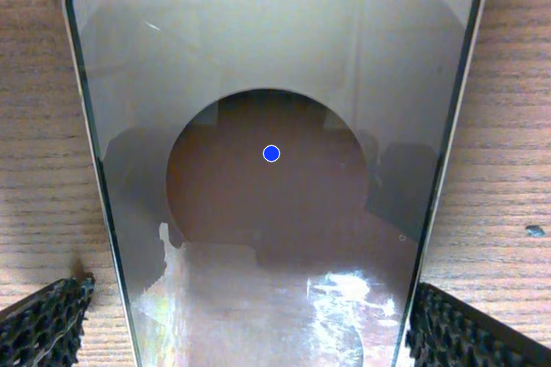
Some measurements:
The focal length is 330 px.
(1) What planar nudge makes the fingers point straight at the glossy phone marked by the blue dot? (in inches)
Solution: 0.2 inches right; 1.7 inches up
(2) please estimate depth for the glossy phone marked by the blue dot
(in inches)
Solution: Approx. 3.1 inches
